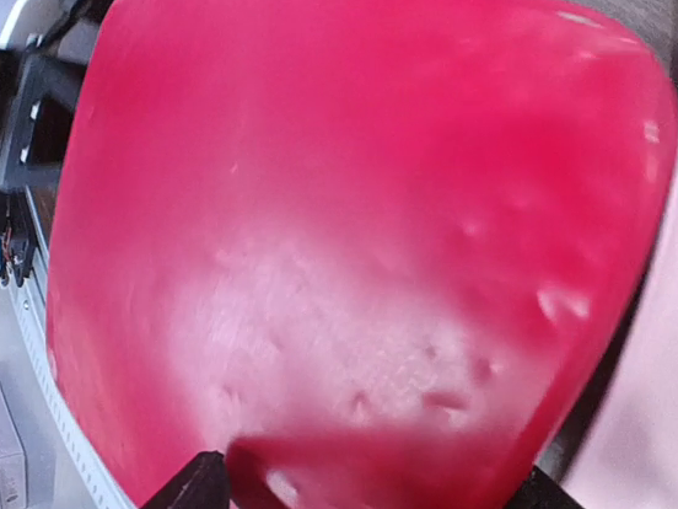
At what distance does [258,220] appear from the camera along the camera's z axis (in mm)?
89

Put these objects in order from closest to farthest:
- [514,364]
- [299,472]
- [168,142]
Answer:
1. [514,364]
2. [299,472]
3. [168,142]

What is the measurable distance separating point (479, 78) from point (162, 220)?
0.283ft

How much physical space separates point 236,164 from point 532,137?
6.4cm

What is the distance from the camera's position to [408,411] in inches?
2.80

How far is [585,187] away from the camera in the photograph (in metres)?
0.06

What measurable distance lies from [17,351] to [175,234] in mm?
451

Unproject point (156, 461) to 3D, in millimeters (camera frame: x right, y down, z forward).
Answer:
(-57, 64, 110)

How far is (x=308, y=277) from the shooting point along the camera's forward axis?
0.08 metres

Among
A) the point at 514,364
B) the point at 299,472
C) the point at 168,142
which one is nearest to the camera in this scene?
the point at 514,364

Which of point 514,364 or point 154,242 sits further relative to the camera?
point 154,242

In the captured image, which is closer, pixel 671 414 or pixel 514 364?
pixel 514 364

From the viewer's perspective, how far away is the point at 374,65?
0.08 metres

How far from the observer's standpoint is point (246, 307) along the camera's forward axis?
0.09 metres

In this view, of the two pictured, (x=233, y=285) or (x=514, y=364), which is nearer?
(x=514, y=364)

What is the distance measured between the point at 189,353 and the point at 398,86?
0.08 m

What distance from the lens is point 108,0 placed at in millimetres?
169

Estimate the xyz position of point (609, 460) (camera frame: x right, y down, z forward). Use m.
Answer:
(0.083, 0.064, 0.099)

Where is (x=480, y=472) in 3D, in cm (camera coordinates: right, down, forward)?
(2.5, 3.9, 6.4)

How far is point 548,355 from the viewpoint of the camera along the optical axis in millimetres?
60

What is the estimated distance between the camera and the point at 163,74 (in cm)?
11.0

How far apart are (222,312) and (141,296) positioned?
0.115 ft

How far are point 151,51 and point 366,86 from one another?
82mm
